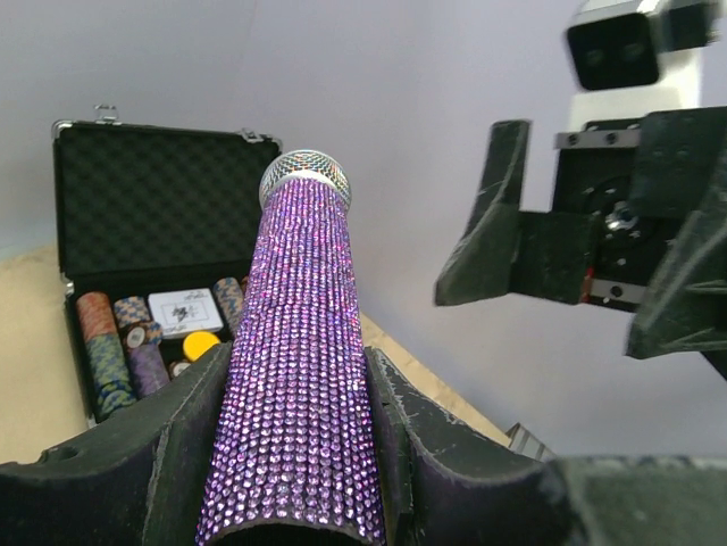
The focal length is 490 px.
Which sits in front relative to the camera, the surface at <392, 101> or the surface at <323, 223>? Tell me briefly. The surface at <323, 223> is nearer the lens.
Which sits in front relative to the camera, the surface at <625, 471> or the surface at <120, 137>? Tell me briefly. The surface at <625, 471> is nearer the lens.
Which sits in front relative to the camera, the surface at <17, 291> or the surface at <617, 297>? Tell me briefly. The surface at <617, 297> is nearer the lens.
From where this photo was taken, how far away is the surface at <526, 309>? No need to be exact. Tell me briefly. It's 746 mm away.
